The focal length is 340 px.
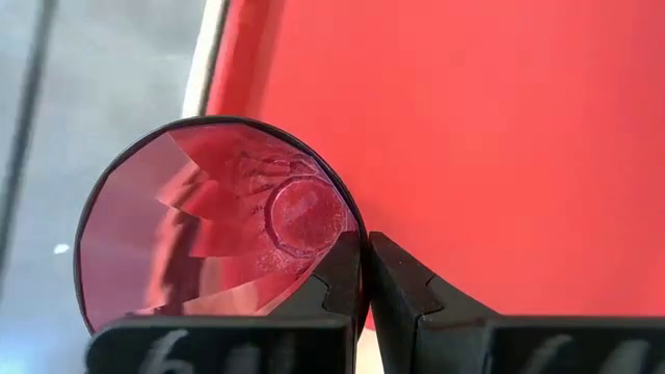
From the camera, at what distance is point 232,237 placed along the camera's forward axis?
141 mm

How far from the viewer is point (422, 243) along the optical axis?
9.95 inches

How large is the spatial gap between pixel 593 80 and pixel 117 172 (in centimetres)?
29.1

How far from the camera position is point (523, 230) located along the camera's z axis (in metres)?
0.241

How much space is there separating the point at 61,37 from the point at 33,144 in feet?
0.343

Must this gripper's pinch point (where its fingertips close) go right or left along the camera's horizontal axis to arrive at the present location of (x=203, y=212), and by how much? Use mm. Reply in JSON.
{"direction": "left", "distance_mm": 63}

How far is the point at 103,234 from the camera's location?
11.6cm

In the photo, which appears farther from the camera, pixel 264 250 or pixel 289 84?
pixel 289 84

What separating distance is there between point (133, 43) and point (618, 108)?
0.389 m

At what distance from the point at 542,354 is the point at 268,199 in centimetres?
12.2

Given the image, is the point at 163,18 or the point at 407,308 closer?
the point at 407,308

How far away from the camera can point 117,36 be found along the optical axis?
11.81 inches

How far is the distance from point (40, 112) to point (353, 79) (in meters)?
0.300

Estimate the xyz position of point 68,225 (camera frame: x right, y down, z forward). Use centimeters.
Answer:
(-25.0, 3.4, 31.2)

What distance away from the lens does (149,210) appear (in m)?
0.123

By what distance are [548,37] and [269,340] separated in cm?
28.6

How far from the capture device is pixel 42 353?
0.319 metres

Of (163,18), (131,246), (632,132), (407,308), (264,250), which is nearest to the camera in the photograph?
(407,308)

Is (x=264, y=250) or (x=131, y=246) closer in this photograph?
(x=131, y=246)

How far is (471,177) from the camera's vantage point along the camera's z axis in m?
0.247

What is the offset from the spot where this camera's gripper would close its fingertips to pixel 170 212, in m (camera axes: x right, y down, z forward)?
(-0.073, -0.011, 0.018)

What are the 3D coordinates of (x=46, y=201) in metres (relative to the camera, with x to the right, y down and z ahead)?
(-0.274, 0.010, 0.316)

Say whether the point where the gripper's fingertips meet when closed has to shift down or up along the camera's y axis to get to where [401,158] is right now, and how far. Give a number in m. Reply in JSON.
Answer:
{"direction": "up", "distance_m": 0.043}

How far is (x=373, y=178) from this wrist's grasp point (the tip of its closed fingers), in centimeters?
15.3

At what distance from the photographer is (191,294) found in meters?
0.128

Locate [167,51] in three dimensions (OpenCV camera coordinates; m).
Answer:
(-0.145, -0.121, 0.290)

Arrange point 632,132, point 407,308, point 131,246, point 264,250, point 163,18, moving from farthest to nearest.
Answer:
point 163,18 > point 632,132 > point 264,250 > point 131,246 > point 407,308
